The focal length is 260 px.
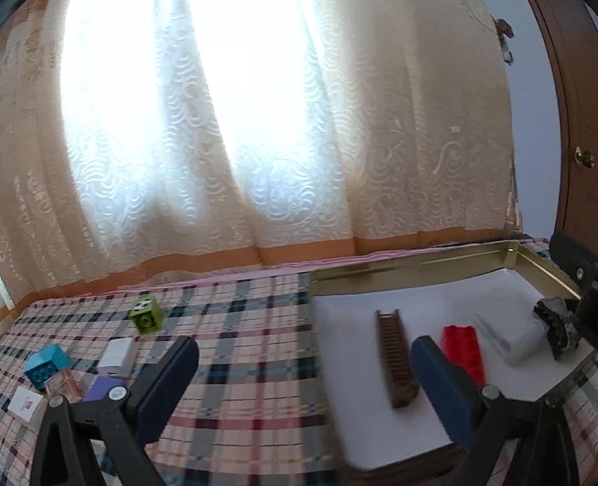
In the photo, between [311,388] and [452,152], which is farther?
[452,152]

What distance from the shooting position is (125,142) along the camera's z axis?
0.314 meters

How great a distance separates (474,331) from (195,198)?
35.4cm

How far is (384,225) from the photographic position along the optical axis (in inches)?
14.41

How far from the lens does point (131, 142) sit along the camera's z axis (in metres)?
0.316

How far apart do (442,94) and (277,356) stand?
1.286 feet

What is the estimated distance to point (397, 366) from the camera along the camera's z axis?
0.164m

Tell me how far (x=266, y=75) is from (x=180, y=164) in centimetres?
15.9

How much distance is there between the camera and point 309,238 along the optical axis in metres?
0.369

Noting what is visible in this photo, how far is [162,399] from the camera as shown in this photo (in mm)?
65

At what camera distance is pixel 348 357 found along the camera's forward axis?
7.76 inches

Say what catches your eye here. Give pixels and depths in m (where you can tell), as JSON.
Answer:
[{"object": "teal block", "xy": [45, 366]}, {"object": "purple block", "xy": [104, 388]}, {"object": "white box", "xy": [116, 356], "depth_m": 0.196}, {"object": "brown comb", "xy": [397, 358], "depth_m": 0.171}, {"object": "green block", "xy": [146, 316], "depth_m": 0.258}]

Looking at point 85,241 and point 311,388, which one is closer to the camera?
point 311,388

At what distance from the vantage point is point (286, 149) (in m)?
0.308

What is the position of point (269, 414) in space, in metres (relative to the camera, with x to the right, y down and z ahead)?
(-0.023, 0.126, 0.158)

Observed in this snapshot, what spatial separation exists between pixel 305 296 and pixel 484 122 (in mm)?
383

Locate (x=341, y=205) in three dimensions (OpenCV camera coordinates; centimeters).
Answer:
(5.8, -5.2, 35.0)

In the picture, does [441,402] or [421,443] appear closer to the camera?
[441,402]
